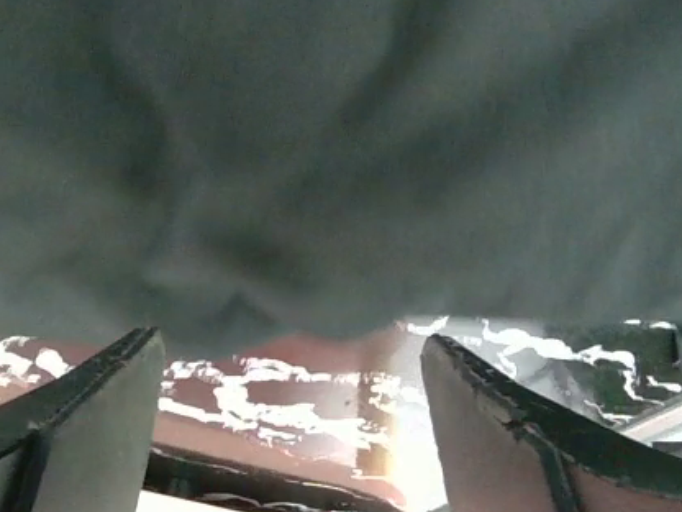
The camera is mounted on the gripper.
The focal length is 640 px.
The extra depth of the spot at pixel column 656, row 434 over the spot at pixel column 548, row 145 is 4.8 inches.
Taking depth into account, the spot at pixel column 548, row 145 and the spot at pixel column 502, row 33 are 1.4 inches apart.
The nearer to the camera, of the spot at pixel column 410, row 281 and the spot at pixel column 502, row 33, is the spot at pixel column 502, row 33.
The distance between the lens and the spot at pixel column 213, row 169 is 6.7 inches.
